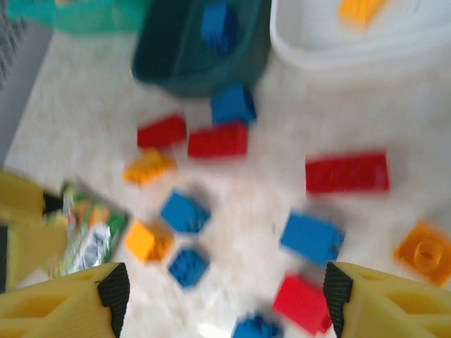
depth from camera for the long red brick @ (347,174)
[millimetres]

About 227 millimetres.

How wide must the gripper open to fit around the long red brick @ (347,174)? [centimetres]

About 3.1 centimetres.

